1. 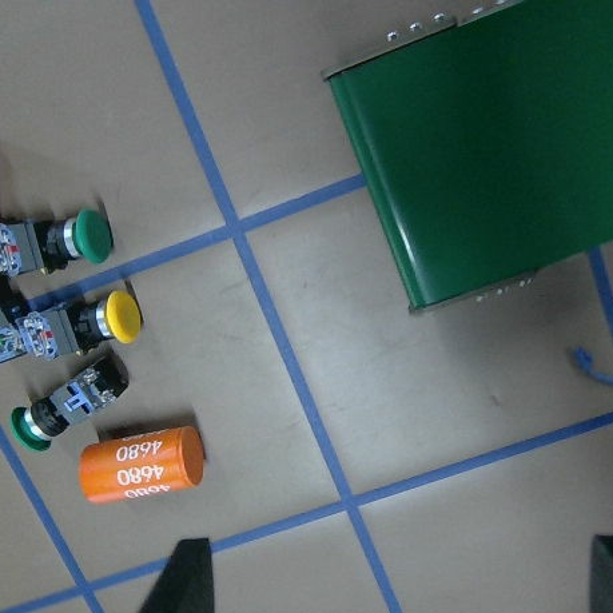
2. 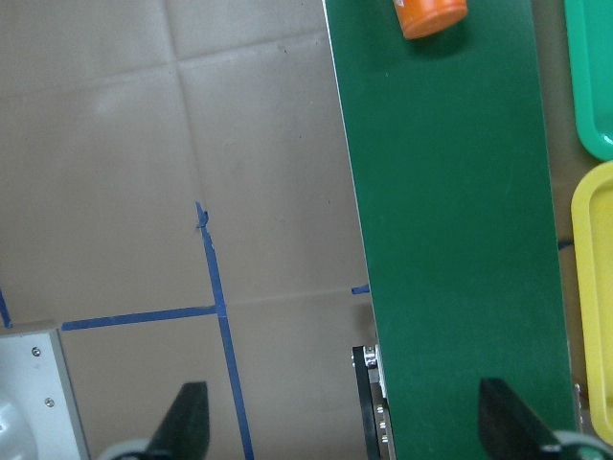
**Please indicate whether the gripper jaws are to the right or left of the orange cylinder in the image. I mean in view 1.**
Right

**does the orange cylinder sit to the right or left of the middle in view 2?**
Right

